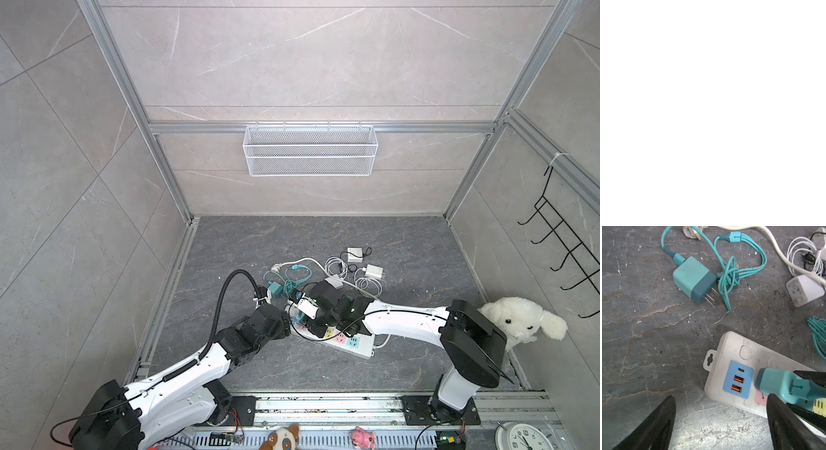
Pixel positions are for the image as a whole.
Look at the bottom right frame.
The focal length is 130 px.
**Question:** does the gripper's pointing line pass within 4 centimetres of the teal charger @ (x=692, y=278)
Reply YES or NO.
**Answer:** NO

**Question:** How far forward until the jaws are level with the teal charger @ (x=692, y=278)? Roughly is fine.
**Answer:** 4 inches

